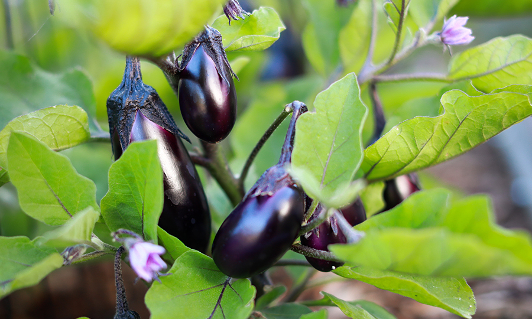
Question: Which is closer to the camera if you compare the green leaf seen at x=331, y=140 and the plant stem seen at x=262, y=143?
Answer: green leaf

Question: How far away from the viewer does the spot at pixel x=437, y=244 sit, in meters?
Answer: 0.306

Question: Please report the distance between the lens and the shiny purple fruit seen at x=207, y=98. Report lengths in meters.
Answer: 0.397

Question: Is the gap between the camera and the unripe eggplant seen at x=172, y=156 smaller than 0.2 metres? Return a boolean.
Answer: False

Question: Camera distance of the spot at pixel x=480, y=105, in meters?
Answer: 0.425

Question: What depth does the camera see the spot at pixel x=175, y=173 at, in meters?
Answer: 0.423

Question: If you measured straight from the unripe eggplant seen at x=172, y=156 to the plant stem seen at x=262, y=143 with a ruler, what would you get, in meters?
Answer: 0.081

